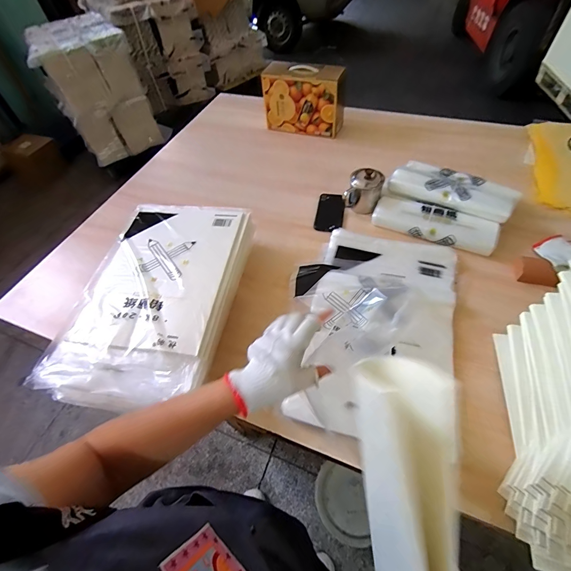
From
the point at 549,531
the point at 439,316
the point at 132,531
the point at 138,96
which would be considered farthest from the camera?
the point at 138,96

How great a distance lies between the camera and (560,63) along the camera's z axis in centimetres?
198.0

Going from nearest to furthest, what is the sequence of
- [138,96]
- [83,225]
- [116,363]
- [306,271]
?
[116,363] < [306,271] < [83,225] < [138,96]

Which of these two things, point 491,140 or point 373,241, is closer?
point 373,241

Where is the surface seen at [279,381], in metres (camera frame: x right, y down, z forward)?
(-0.008, 0.117, 0.382)

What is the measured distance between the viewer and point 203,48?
2292 mm

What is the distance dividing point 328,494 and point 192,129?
4.251 ft

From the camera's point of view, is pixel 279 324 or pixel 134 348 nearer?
pixel 279 324

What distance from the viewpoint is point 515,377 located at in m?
0.563

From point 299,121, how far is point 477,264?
744 mm

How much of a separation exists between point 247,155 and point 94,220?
1.728ft

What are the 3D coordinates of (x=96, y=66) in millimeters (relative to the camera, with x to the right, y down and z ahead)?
(-1040, -1204, 1712)

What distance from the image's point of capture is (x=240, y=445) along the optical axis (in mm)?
1252

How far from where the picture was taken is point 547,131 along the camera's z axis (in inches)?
38.45

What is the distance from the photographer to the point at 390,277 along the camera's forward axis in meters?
0.717

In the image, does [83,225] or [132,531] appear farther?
[83,225]

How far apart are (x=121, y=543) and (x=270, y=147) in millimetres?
1097

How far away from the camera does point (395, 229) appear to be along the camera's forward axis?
809 mm

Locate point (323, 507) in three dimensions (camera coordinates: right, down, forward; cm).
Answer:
(11.6, 68.3, 96.0)

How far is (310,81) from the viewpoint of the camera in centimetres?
96.7

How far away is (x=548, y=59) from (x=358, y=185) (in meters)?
2.249

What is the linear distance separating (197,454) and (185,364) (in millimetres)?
889

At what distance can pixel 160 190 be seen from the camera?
0.969 m
